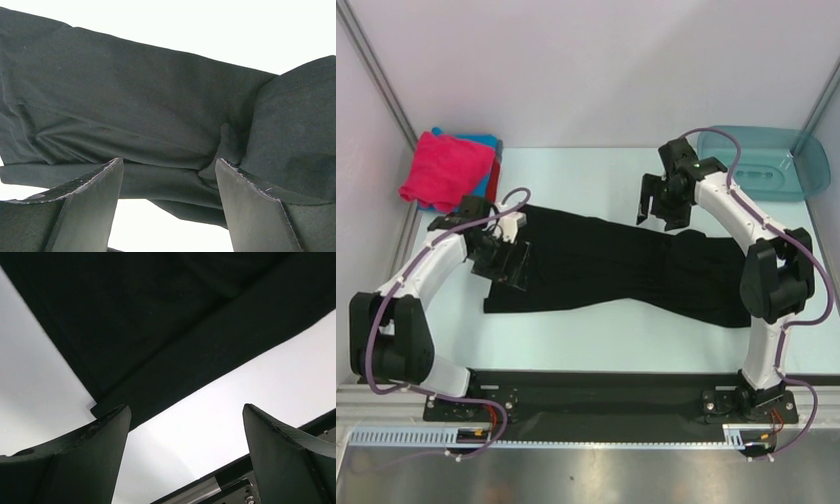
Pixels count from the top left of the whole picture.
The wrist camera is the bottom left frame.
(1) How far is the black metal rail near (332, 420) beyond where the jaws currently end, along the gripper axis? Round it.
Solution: Approximately 8 cm
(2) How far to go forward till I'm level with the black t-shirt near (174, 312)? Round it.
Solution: Approximately 8 cm
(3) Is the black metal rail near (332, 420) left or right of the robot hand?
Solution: Right
